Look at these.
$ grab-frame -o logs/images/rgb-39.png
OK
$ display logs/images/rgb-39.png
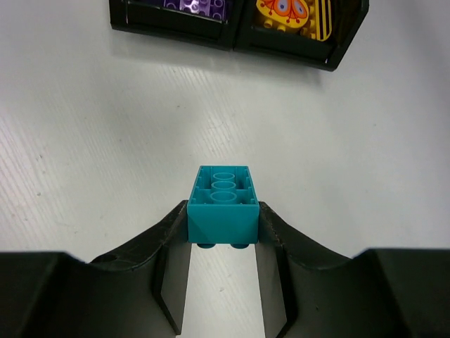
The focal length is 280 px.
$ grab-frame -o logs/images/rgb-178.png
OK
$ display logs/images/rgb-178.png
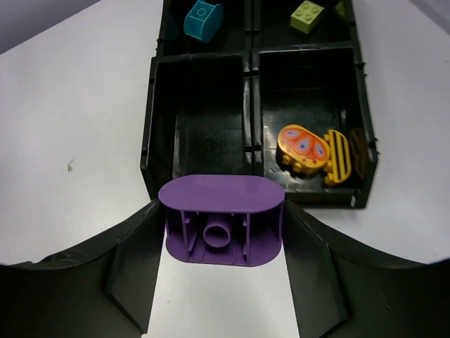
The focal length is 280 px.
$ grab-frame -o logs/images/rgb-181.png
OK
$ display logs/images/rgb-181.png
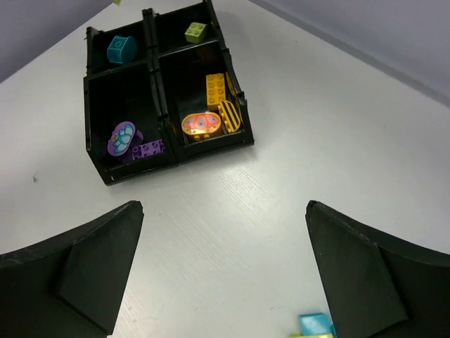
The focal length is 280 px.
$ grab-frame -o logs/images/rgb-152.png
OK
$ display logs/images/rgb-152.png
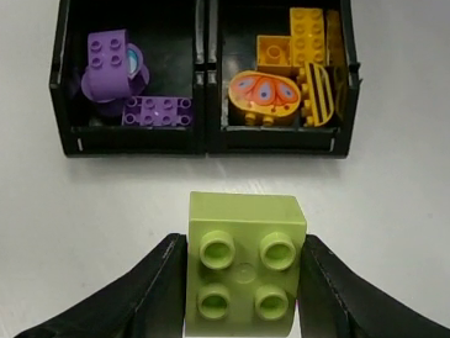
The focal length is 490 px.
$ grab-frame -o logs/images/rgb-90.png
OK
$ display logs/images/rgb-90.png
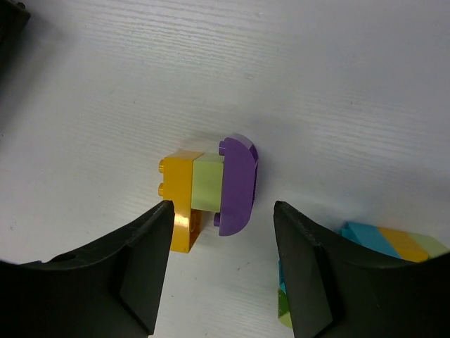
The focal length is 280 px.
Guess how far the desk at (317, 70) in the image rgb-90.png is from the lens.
I'd estimate 0.177 m.
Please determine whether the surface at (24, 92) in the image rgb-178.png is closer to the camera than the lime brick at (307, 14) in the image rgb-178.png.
no
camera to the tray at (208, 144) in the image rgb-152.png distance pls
Looks like 0.403 m.
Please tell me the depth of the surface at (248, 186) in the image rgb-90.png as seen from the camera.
0.168 m or so.
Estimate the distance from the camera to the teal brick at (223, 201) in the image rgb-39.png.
That's 0.127 m.
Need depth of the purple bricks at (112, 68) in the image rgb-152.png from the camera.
Roughly 0.407 m.
